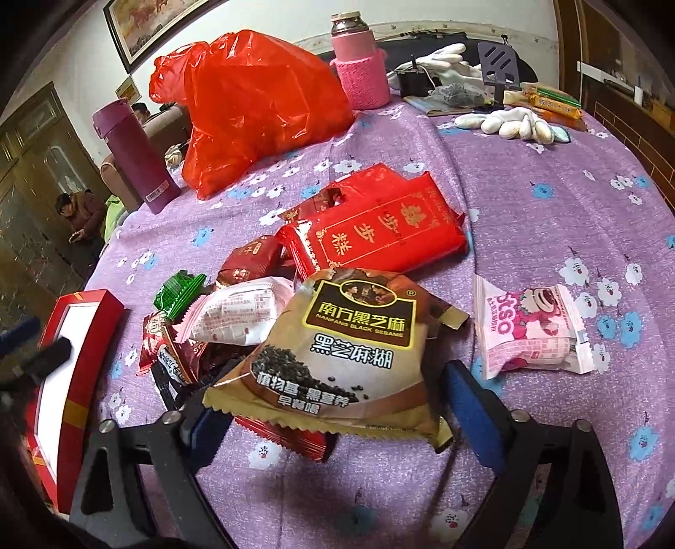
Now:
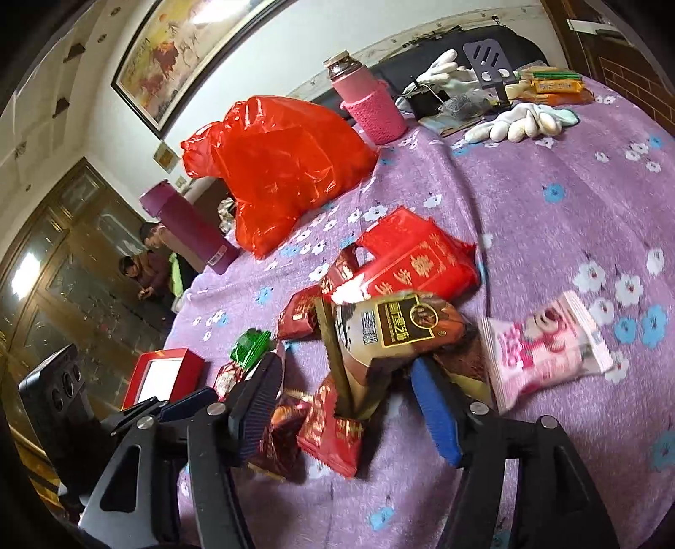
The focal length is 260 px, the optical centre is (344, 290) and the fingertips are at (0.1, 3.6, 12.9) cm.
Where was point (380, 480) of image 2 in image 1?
[347, 473]
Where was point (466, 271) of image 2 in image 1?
[459, 233]
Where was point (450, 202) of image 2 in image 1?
[435, 171]
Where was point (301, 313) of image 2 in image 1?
[249, 255]
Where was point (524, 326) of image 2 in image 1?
[522, 297]
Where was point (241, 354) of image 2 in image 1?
[167, 299]
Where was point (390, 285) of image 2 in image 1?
[372, 228]
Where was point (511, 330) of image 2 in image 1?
[506, 297]
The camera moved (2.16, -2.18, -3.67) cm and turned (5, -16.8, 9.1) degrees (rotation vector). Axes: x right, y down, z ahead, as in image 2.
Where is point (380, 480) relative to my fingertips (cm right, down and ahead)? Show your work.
Match in image 1: (347, 473)
Lens distortion: significant, but it mostly cancels in the depth
Corrected for the turn = (347, 473) rotated by (-5, 16.8, -9.1) degrees = (465, 514)
Shift in x = 465 - 380 = 85 px
Pixels from centre = 465 - 344 = 121 px
Depth = (focal length * move right - pixels from centre * move ahead) / shift = (260 * 2.16 - 121 * (-3.67)) / 85 = (561.6 - (-444.07)) / 85 = 1005.67 / 85 = 11.8 cm
Right of the camera ≈ 2.1 cm
Down from the camera ≈ 10.8 cm
Offset = (right, down, depth) - fingertips = (2.1, 10.8, 11.8) - (0.1, 3.6, 12.9) = (2.0, 7.2, -1.1) cm
Between the fingers? no
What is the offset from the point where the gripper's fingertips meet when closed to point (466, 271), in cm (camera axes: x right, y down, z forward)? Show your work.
Match in image 1: (459, 233)
Lens distortion: small
Corrected for the turn = (459, 233) rotated by (-5, 16.8, -9.1) degrees = (551, 221)
Shift in x = 551 - 466 = 85 px
Pixels from centre = 551 - 344 = 207 px
Depth = (focal length * move right - pixels from centre * move ahead) / shift = (260 * 2.16 - 207 * (-3.67)) / 85 = (561.6 - (-759.69)) / 85 = 1321.29 / 85 = 15.5 cm
Right of the camera ≈ 7.9 cm
Down from the camera ≈ -1.3 cm
Offset = (right, down, depth) - fingertips = (7.9, -1.3, 15.5) - (0.1, 3.6, 12.9) = (7.8, -4.9, 2.6) cm
Between the fingers? no
